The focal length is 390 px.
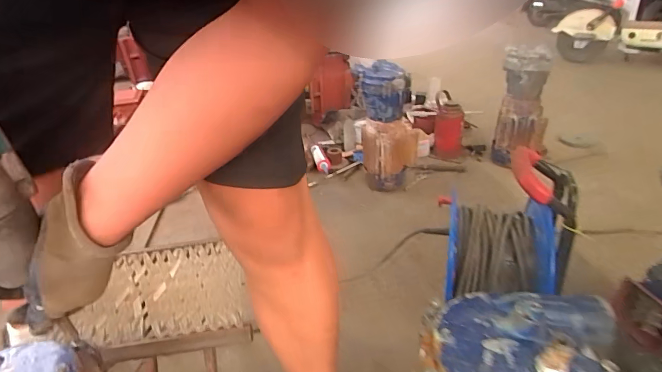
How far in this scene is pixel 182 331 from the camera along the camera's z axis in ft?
2.084

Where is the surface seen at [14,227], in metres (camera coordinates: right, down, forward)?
(-0.260, 0.034, 0.319)

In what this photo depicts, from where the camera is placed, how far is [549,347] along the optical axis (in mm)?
338

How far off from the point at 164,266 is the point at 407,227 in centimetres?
85.1

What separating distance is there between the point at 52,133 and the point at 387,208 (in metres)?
1.137

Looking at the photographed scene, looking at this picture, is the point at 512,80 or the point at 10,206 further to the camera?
the point at 512,80

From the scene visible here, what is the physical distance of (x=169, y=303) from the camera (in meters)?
0.685

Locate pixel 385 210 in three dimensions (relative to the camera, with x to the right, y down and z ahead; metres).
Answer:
(0.208, 0.093, 1.474)

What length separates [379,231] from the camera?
144.1 cm

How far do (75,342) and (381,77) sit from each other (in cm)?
117.5

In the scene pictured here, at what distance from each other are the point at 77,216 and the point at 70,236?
0.056ft

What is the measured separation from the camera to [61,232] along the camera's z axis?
33.0 centimetres

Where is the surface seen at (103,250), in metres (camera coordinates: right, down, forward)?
(-0.199, 0.056, 0.340)

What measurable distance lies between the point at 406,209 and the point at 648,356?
78.5 centimetres

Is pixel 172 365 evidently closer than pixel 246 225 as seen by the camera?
No

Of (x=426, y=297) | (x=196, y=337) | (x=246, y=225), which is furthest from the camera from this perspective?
(x=426, y=297)

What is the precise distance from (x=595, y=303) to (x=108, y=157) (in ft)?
1.623

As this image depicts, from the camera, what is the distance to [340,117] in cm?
197.3

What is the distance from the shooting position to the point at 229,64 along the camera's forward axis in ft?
1.122

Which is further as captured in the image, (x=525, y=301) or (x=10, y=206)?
(x=525, y=301)

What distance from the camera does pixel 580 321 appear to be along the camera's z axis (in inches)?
15.45

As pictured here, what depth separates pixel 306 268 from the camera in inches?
18.75

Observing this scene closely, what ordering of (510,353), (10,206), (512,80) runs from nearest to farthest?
(10,206) < (510,353) < (512,80)
